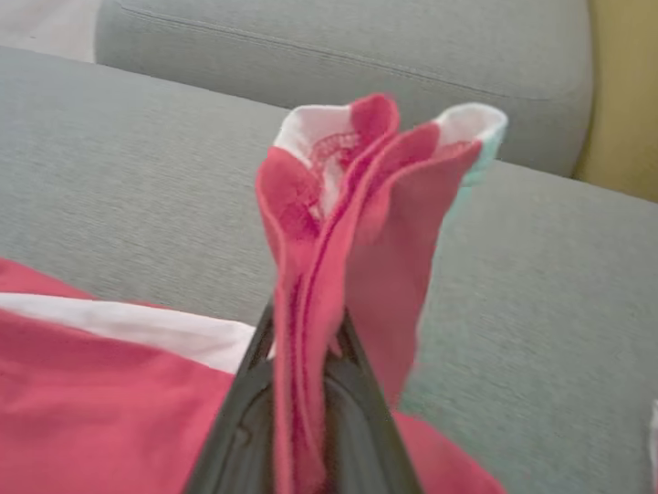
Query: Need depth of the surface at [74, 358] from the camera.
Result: 19.1 cm
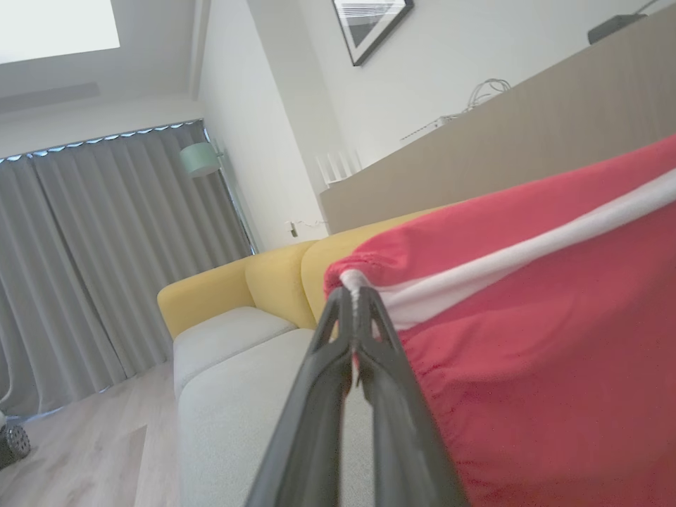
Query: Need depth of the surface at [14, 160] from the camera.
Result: 281.0 cm
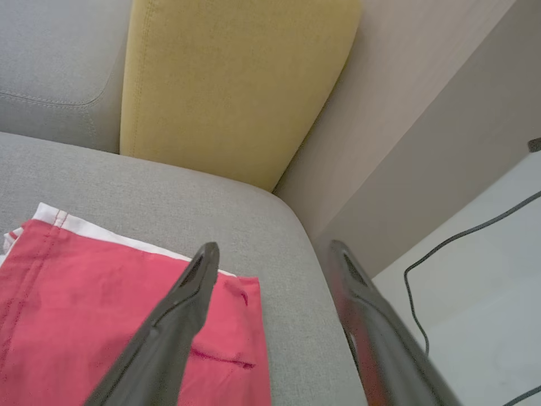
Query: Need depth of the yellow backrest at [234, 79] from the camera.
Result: 41.0 cm
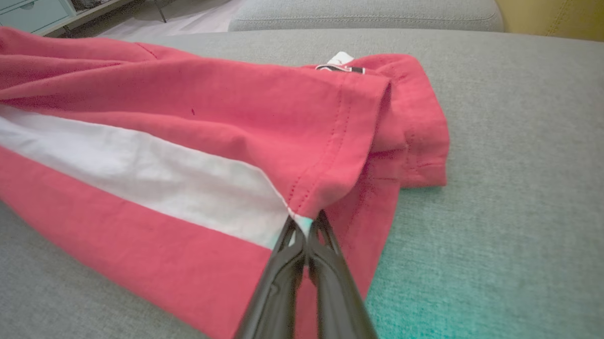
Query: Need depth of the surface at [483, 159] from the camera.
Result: 15.2 cm
